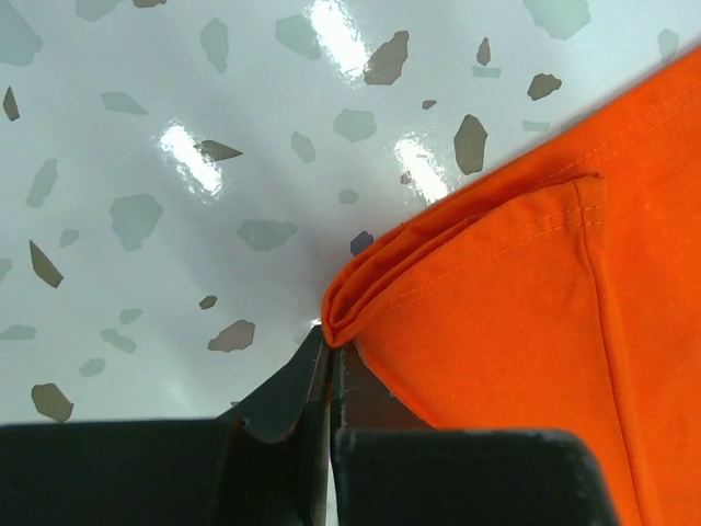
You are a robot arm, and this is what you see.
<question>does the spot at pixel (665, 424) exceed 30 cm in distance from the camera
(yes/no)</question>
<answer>no</answer>
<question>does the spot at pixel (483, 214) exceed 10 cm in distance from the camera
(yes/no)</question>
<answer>yes</answer>
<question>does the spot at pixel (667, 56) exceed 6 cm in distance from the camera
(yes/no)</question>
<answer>yes</answer>
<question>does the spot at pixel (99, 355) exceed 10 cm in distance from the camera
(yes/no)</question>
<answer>yes</answer>
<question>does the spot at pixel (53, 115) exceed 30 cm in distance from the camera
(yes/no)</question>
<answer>no</answer>
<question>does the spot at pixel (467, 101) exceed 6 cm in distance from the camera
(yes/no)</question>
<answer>yes</answer>
